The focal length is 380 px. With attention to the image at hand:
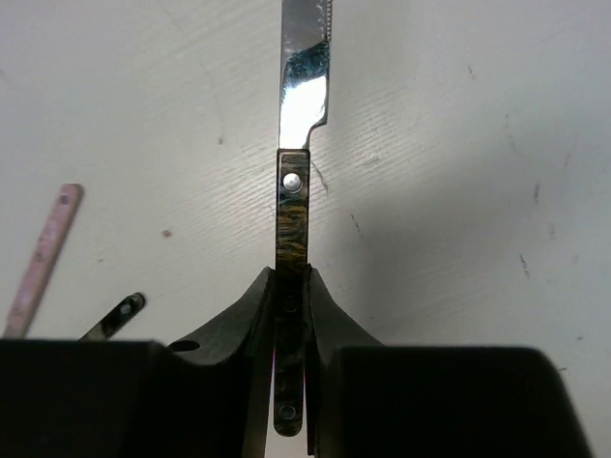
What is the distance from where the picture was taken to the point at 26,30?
26.1 cm

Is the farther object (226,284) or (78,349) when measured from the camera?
(226,284)

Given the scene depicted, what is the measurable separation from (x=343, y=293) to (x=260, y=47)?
16.5 cm

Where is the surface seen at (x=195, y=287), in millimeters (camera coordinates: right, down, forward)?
(-76, 41, 262)

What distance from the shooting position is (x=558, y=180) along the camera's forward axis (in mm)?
220

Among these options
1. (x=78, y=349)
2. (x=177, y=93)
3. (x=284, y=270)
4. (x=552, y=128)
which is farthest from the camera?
(x=177, y=93)

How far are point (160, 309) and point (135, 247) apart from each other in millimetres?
47

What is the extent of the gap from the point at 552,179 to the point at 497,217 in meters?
0.038

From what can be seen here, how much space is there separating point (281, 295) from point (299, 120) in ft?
0.191

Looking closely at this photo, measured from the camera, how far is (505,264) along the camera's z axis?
22.9 cm

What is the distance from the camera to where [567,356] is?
22.9cm

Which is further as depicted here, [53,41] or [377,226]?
[53,41]

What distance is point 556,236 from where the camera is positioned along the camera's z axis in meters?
0.223

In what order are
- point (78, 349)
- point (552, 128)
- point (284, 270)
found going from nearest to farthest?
point (78, 349)
point (284, 270)
point (552, 128)

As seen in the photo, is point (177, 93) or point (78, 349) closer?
point (78, 349)

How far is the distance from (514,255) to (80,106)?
0.990 ft

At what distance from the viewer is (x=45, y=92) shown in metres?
0.264

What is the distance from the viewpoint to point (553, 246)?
0.224 meters

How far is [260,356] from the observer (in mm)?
88

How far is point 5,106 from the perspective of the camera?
0.269 meters

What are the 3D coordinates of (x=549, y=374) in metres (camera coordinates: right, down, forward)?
(0.022, 0.013, 0.033)

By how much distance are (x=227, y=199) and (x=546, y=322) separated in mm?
215

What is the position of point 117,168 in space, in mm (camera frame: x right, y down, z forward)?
(-130, -42, 261)
